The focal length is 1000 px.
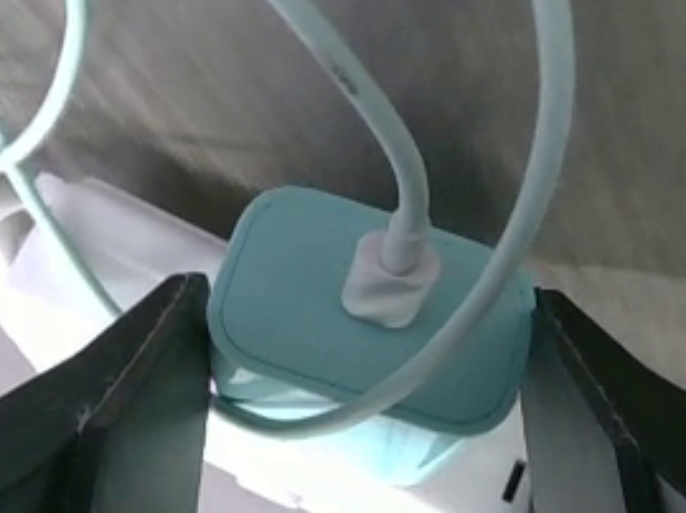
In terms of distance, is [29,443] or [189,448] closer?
[29,443]

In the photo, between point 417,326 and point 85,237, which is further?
point 85,237

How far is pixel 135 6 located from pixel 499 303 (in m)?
0.070

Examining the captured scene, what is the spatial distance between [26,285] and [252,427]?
0.064 m

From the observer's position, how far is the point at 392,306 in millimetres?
126

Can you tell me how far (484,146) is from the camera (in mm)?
140

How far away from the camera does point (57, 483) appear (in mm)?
78

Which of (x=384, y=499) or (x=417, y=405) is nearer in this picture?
(x=417, y=405)

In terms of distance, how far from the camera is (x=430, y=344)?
0.408 ft

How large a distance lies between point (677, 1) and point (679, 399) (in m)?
0.040

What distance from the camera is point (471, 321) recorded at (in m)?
0.122

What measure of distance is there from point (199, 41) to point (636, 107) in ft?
0.221

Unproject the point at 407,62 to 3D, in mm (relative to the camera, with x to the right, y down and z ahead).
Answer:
(9, -26, 131)

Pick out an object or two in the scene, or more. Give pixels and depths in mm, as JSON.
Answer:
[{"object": "teal plug", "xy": [283, 285], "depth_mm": 130}]

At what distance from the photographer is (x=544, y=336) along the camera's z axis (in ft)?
0.410

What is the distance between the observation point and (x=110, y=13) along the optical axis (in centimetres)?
15.4

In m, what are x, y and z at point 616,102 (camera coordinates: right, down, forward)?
(0.033, -0.019, 0.118)

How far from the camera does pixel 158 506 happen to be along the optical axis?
4.23 inches
